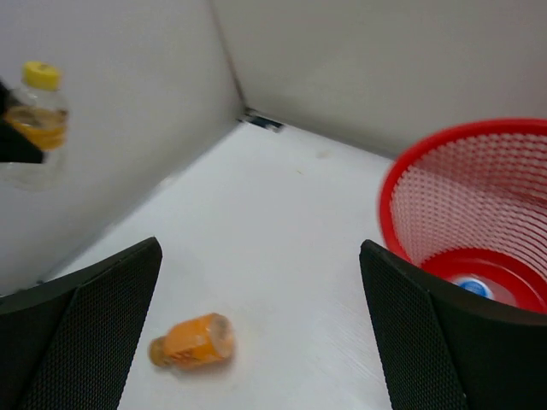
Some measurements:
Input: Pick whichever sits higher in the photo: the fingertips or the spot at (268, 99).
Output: the spot at (268, 99)
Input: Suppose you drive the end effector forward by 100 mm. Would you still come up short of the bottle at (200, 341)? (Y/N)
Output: N
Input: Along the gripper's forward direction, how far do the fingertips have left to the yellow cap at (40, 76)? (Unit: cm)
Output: approximately 23.9 cm
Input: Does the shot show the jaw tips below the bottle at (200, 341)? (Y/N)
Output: N
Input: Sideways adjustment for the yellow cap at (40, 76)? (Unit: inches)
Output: 9.3 in left
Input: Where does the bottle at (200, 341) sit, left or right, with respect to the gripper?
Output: left
